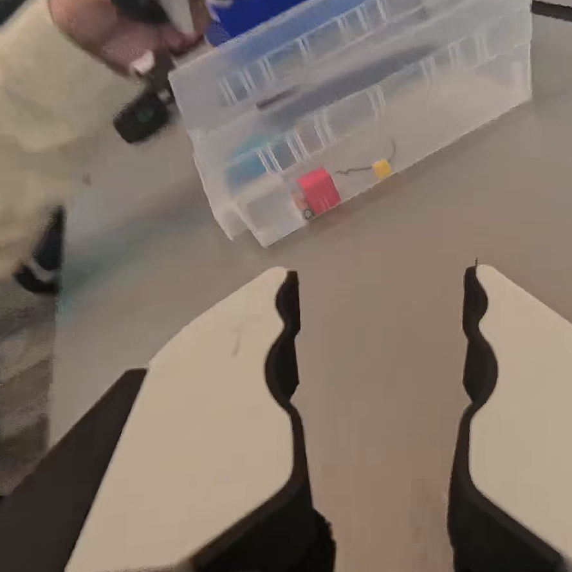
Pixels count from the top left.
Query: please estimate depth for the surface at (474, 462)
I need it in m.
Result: Roughly 0.069 meters
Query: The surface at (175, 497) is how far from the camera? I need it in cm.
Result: Roughly 7.2 centimeters
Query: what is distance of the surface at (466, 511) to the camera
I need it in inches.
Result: Roughly 2.6 inches
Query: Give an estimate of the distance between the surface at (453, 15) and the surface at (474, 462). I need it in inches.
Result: Roughly 14.9 inches
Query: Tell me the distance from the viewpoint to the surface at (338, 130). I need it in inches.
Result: Roughly 15.7 inches
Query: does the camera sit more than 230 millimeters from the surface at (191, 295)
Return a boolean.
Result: True
